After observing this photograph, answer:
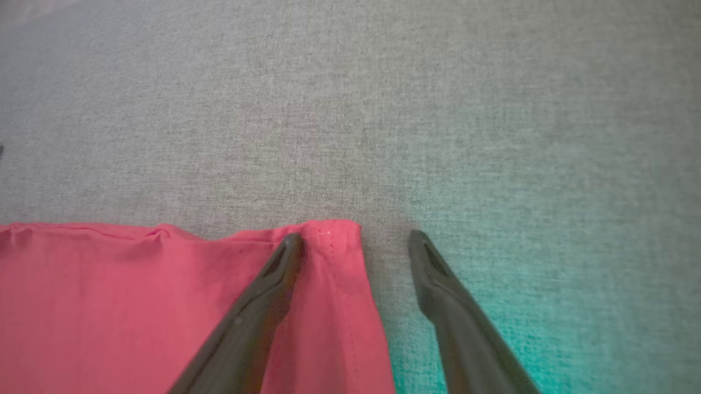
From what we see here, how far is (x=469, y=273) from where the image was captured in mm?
91

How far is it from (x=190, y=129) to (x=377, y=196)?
9.7cm

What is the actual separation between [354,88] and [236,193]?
6.8 cm

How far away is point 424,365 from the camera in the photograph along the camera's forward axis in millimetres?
88

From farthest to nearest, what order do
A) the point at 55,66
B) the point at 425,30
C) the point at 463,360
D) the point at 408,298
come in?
the point at 55,66
the point at 425,30
the point at 408,298
the point at 463,360

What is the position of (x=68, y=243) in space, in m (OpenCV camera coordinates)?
(-0.141, 0.013, 0.129)

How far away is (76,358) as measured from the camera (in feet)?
0.376

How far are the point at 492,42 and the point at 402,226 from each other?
8.5cm

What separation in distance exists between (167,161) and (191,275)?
0.195ft

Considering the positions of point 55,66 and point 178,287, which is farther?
point 55,66

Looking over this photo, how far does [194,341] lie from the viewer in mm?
101

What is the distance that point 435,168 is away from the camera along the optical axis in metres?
0.100

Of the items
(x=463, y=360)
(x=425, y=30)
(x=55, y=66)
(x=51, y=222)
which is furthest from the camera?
(x=55, y=66)

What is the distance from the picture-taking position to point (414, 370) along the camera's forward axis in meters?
0.089

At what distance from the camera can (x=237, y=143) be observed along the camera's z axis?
120 millimetres

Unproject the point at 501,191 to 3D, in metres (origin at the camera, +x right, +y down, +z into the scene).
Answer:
(0.053, -0.010, 0.094)

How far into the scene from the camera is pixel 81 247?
12.7 cm

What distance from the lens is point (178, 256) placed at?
4.32 inches

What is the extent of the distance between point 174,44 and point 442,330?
19.6 cm

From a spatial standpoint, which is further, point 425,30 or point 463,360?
point 425,30

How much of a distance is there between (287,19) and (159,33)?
87 millimetres

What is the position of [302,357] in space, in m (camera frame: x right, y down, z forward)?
(-0.017, 0.049, 0.095)

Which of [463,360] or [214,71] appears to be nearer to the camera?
[463,360]
